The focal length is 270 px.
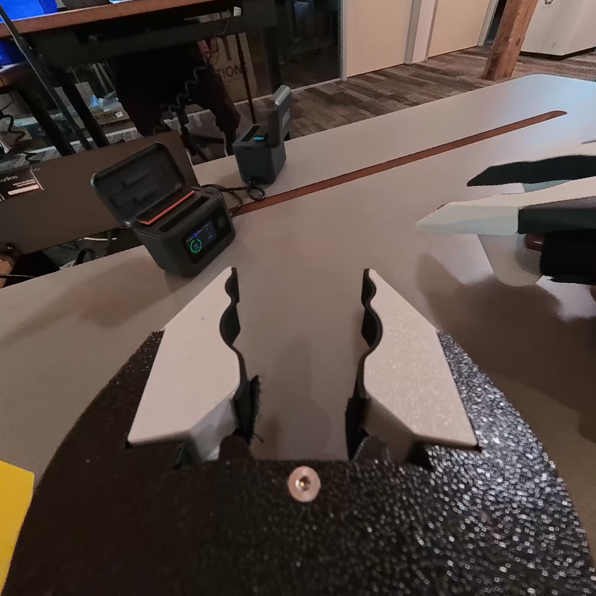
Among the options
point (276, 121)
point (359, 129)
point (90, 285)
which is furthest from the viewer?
point (359, 129)

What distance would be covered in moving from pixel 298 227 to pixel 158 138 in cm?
22.6

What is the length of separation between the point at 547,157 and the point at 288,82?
13.174ft

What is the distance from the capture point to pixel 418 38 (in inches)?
131.41

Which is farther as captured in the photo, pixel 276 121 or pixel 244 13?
pixel 244 13

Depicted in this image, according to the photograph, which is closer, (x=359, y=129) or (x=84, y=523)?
(x=84, y=523)

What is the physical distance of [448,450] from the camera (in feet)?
0.193

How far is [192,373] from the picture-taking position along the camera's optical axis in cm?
7.6

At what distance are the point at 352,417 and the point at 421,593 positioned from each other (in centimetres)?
12.2

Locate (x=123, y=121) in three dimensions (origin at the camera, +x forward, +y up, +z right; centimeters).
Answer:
(291.7, 190.3, -187.7)

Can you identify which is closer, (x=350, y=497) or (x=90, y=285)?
(x=350, y=497)

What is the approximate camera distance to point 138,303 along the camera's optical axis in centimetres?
23.8

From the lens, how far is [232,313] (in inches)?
4.13

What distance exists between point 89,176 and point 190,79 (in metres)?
1.314

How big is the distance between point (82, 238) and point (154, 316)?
22.7 centimetres

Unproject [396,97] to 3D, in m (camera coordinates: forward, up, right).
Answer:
(2.692, 2.011, 0.989)

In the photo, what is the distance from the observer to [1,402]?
190mm

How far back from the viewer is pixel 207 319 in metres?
0.096

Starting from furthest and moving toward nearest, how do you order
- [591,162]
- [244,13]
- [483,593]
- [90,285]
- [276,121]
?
1. [244,13]
2. [276,121]
3. [90,285]
4. [591,162]
5. [483,593]

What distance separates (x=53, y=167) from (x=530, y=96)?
0.723m

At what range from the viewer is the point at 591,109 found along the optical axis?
393 mm

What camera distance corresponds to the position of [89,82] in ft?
8.989

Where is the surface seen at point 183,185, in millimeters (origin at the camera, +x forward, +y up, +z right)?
(267, 111, -113)
